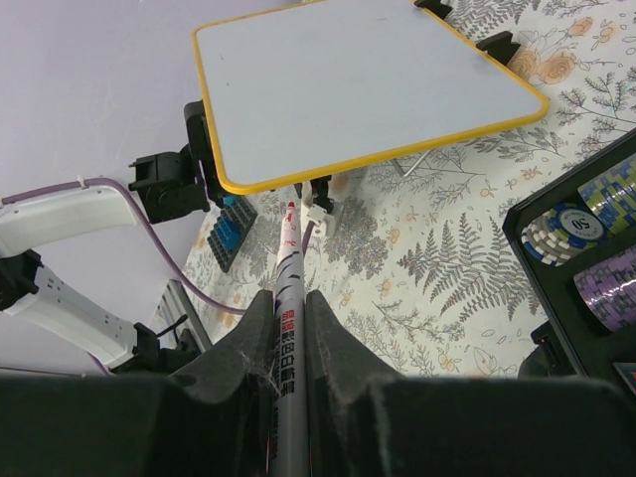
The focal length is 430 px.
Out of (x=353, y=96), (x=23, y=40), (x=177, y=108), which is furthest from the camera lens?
(x=177, y=108)

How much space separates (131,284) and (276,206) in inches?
18.96

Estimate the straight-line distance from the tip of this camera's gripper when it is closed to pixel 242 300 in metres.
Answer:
0.579

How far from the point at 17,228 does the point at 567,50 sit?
58.8 cm

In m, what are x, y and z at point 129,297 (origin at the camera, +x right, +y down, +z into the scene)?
(-0.446, 0.140, 0.990)

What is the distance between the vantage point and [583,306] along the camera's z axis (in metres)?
0.272

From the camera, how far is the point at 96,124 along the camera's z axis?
32.62 inches

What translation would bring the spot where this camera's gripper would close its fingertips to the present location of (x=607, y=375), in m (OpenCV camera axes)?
(0.176, 0.059, 0.105)

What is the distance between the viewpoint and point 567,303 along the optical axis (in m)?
0.280

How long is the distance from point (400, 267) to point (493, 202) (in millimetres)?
115

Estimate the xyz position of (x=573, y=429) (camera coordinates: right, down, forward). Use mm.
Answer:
(18, 14, 31)

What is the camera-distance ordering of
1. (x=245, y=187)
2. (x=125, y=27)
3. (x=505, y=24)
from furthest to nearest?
(x=125, y=27) → (x=505, y=24) → (x=245, y=187)

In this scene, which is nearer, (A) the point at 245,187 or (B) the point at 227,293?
(A) the point at 245,187

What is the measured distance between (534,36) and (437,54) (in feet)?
0.294

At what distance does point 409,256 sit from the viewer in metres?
0.461

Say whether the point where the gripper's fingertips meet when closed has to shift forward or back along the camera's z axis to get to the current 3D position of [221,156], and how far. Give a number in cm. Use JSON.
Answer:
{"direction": "forward", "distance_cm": 20.2}

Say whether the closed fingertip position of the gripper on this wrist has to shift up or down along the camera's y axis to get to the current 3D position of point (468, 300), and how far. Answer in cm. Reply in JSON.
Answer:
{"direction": "down", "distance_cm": 3.6}

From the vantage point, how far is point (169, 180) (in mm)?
482

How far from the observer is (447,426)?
0.031m

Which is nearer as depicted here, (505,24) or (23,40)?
(505,24)

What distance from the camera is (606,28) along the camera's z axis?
14.65 inches

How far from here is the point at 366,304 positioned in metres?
0.490

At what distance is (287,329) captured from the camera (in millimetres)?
118

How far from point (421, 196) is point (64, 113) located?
0.705 m

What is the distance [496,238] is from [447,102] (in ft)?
0.417

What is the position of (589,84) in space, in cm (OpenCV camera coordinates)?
(22.5, -12.7, 36.8)

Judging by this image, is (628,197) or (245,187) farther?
(245,187)
